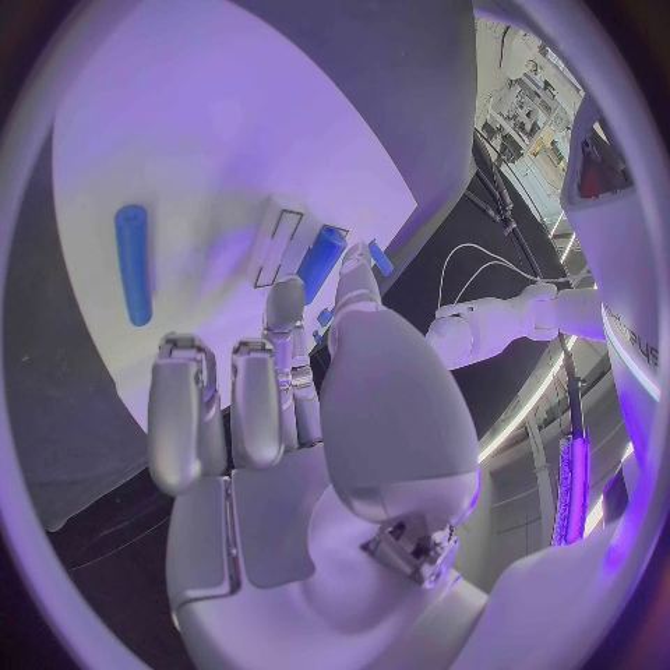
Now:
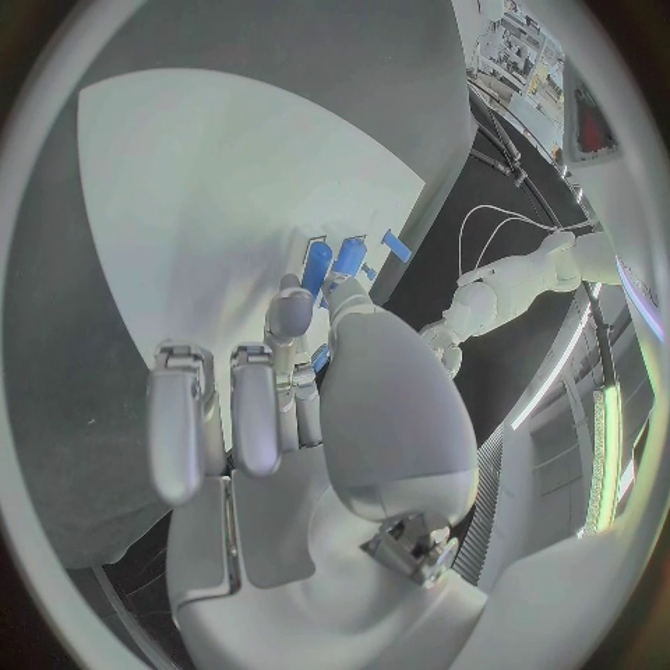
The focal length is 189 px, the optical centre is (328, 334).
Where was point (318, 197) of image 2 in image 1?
[303, 171]
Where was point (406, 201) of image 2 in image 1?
[396, 216]
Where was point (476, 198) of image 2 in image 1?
[464, 238]
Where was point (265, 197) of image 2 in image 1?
[242, 147]
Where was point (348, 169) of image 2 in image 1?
[340, 153]
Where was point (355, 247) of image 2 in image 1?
[334, 239]
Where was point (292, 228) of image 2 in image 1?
[267, 195]
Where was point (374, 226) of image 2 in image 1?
[359, 230]
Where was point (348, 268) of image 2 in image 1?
[324, 261]
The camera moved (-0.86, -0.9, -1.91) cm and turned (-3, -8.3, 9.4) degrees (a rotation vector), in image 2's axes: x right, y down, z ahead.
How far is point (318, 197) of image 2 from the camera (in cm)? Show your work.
In image 1: (303, 171)
Lens distortion: too large to triangulate
Estimated depth ≈ 12.1 cm
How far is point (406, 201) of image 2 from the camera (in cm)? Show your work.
In image 1: (396, 216)
Lens distortion: too large to triangulate
Estimated depth ≈ 25.2 cm
